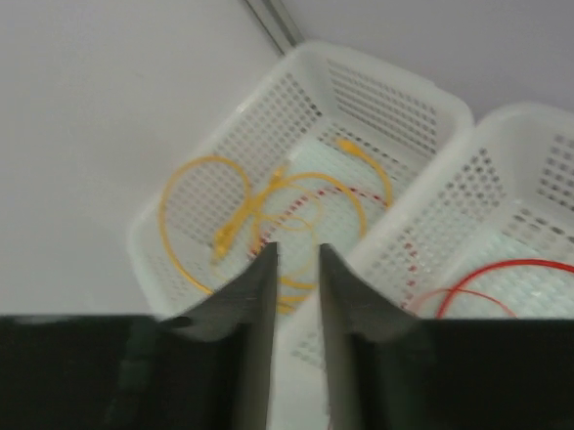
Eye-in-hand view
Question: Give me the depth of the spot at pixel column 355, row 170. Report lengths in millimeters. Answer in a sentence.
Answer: From the look of it, the spot at pixel column 355, row 170 is 475 millimeters from the camera.

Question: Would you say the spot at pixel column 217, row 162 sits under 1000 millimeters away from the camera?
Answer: yes

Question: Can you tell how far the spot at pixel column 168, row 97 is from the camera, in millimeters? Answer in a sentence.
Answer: The camera is separated from the spot at pixel column 168, row 97 by 429 millimeters.

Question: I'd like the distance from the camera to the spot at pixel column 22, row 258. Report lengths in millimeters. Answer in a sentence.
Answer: Relative to the camera, the spot at pixel column 22, row 258 sits at a depth of 407 millimeters.

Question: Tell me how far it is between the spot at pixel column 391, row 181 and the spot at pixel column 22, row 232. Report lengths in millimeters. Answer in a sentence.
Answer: As the crow flies, the spot at pixel column 391, row 181 to the spot at pixel column 22, row 232 is 399 millimeters.

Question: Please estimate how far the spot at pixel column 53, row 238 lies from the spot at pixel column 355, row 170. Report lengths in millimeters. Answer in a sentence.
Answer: The straight-line distance between the spot at pixel column 53, row 238 and the spot at pixel column 355, row 170 is 352 millimeters.

